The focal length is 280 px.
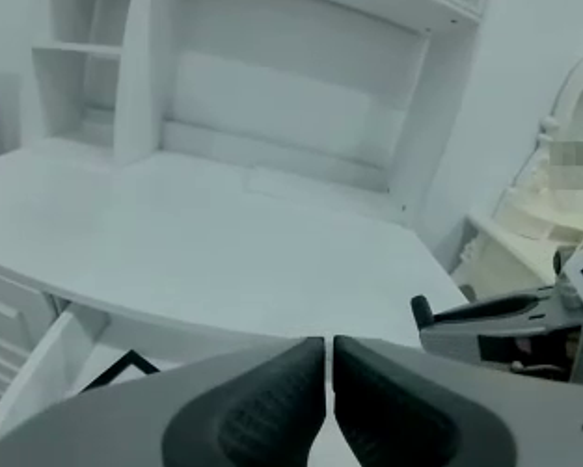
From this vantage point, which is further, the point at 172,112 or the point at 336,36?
the point at 172,112

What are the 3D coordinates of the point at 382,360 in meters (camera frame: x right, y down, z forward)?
(0.029, 0.042, 0.086)

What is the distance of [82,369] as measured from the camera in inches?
13.16

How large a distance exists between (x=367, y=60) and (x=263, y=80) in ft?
1.012

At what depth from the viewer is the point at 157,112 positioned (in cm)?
70.5

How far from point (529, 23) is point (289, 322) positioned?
3.828ft

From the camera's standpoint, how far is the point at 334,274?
44.4 cm

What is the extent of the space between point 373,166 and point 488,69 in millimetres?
518

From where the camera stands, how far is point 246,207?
58.9cm

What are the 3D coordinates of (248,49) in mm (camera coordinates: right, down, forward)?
(-130, -508, 689)

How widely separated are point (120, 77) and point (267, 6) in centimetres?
43.4

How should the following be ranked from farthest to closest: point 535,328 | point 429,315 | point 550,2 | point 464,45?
point 550,2 > point 464,45 > point 429,315 > point 535,328

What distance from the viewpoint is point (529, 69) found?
68.1 centimetres

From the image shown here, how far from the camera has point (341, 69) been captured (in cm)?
71.5

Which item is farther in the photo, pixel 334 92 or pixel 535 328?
pixel 334 92

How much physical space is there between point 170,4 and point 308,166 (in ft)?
1.913

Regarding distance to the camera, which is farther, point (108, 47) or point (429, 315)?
point (108, 47)

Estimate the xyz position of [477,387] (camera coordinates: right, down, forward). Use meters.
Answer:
(0.048, 0.043, 0.063)

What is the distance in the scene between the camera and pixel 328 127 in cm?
79.5

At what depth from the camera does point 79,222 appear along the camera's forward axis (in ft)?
1.316

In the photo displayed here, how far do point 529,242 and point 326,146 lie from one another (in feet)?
2.632

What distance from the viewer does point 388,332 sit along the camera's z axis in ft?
1.141

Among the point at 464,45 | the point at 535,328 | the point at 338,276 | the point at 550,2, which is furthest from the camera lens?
the point at 550,2
